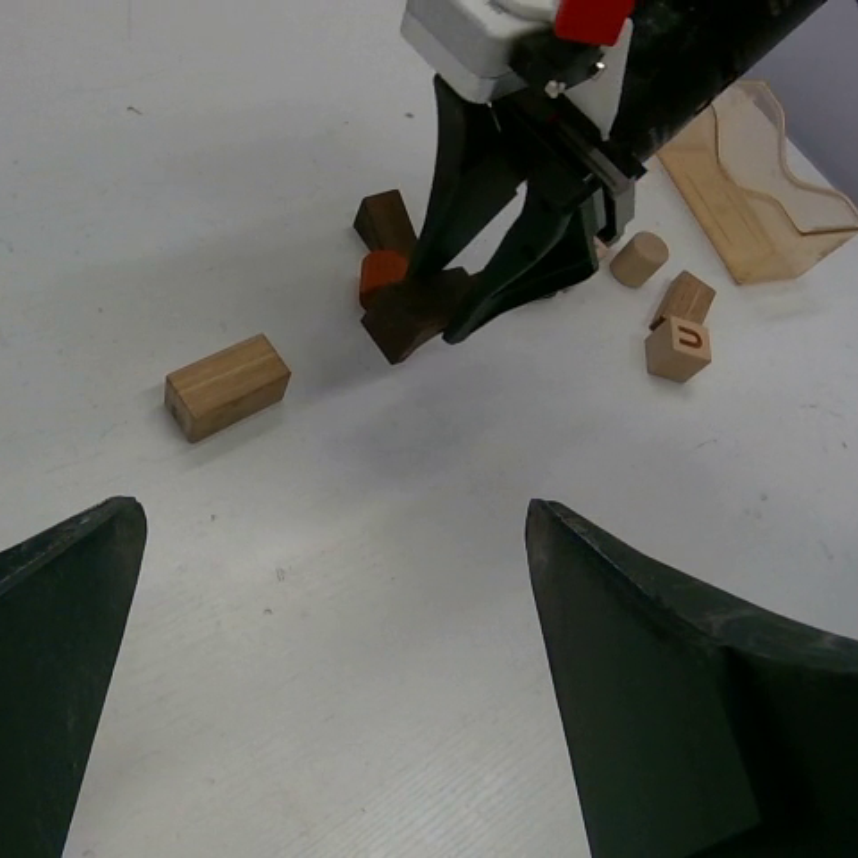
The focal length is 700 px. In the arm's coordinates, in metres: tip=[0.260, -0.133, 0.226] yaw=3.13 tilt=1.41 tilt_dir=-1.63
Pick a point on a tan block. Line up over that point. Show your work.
Tan block: at (236, 383)
Where the gripper would land: (223, 686)
Gap right in the image ≈ -0.011 m
Gap up in the image ≈ 0.144 m
Image right, in the arm's axes = (cos(yaw), sin(yaw)) = (cos(3.13), sin(3.13)) = (-1.000, 0.012)
Image up, in the arm's axes = (-sin(yaw), cos(yaw)) = (-0.012, -1.000)
Move = gap right · image right + gap up · image up = -0.011 · (-1.000, 0.012) + 0.144 · (-0.012, -1.000) = (0.009, -0.144) m
Target = tip + move = (0.260, -0.133) + (0.009, -0.144) = (0.269, -0.277) m
Distance to move = √(0.009² + (-0.144)²) = 0.144 m
Lined up to begin with (within 0.02 m)? 0.144 ≥ 0.02, so no
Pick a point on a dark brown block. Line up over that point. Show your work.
Dark brown block: at (383, 224)
Where the gripper would land: (223, 686)
Gap right in the image ≈ 0.073 m
Gap up in the image ≈ 0.286 m
Image right, in the arm's axes = (cos(yaw), sin(yaw)) = (cos(3.13), sin(3.13)) = (-1.000, 0.012)
Image up, in the arm's axes = (-sin(yaw), cos(yaw)) = (-0.012, -1.000)
Move = gap right · image right + gap up · image up = 0.073 · (-1.000, 0.012) + 0.286 · (-0.012, -1.000) = (-0.076, -0.285) m
Target = tip + move = (0.260, -0.133) + (-0.076, -0.285) = (0.184, -0.418) m
Distance to move = √((-0.076)² + (-0.285)²) = 0.295 m
Lined up to begin with (within 0.02 m)? 0.295 ≥ 0.02, so no
